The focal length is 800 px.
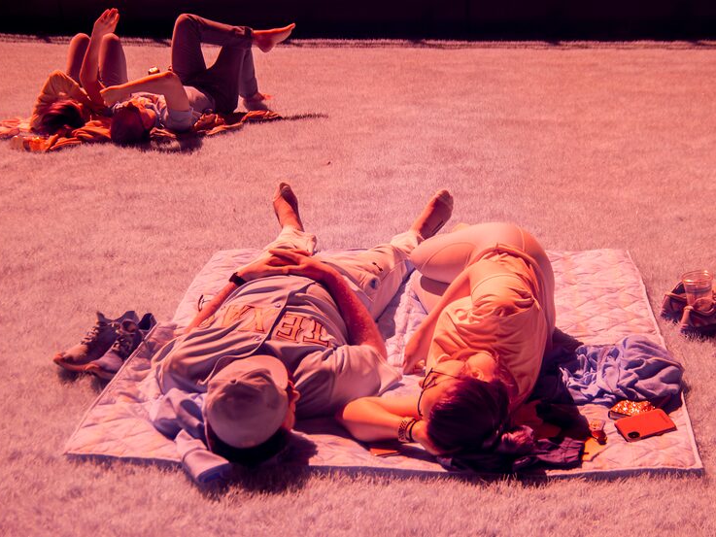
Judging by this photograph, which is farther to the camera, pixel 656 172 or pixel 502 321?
pixel 656 172

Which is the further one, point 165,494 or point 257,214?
point 257,214

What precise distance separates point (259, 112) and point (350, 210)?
6.36 feet

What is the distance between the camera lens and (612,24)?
9.08 metres

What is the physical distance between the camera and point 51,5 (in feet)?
30.7

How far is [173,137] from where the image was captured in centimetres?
540

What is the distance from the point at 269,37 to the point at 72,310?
298cm

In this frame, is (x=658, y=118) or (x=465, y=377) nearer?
(x=465, y=377)

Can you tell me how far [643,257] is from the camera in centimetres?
366

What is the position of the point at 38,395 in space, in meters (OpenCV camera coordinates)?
(-1.08, 0.43, 2.69)

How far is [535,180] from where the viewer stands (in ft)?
15.3

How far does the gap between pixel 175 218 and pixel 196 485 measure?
2276mm

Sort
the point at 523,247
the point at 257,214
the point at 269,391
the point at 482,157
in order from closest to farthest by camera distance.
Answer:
the point at 269,391 < the point at 523,247 < the point at 257,214 < the point at 482,157

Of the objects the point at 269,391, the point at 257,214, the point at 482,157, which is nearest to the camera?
the point at 269,391

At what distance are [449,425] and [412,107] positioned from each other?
434cm

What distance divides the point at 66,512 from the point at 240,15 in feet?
26.2

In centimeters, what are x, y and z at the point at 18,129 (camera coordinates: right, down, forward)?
(-241, -99, 566)

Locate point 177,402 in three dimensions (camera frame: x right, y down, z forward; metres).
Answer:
(-0.54, 0.40, 2.37)

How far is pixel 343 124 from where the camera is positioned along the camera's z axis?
5754 mm

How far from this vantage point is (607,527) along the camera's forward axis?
2050 millimetres

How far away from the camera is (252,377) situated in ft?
7.06

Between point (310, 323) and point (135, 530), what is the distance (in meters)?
0.86

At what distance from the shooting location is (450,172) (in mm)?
4797
